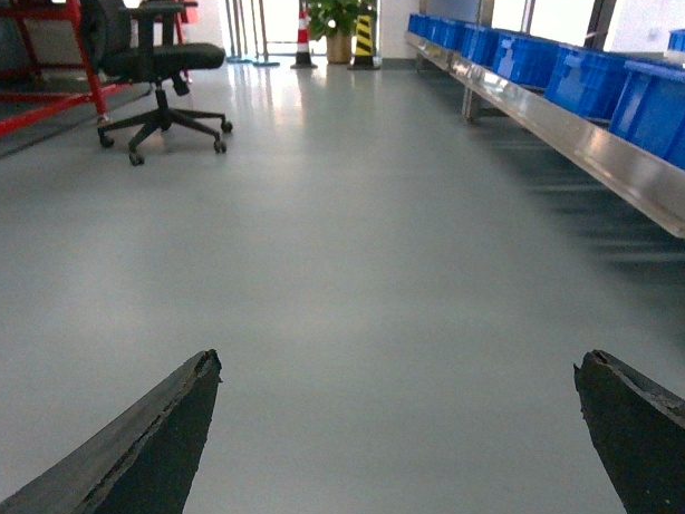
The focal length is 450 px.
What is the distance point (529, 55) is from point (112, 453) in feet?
5.823

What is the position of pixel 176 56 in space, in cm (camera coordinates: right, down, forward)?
(-69.6, -84.4, 189.4)

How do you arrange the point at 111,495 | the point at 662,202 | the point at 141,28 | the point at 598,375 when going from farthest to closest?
the point at 141,28 > the point at 662,202 > the point at 598,375 > the point at 111,495

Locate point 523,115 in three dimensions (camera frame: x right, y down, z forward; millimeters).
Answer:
(597, -469, 1462)

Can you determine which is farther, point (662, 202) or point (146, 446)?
point (662, 202)

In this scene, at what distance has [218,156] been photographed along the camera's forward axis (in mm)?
2079

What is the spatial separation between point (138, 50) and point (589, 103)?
1.677 meters

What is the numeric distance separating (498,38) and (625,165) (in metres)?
1.176

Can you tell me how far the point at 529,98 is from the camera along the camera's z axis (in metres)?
1.426

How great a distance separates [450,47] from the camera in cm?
254.7

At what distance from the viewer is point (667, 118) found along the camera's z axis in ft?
2.878

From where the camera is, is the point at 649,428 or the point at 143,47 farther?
the point at 143,47

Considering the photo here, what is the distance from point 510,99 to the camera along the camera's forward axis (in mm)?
1569

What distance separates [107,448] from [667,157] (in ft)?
3.538

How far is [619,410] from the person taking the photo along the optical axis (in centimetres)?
8.2

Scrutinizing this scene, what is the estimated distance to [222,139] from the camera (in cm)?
232.2

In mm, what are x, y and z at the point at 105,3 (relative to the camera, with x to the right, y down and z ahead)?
(-956, -1024, 1828)

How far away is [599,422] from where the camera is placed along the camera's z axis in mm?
89

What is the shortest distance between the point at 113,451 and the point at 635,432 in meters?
0.090

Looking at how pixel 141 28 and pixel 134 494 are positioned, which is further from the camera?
pixel 141 28

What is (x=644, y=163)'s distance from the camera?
890 mm

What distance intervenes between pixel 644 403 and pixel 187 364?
8.7 cm

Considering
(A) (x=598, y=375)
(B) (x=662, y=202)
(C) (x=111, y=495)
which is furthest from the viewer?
(B) (x=662, y=202)
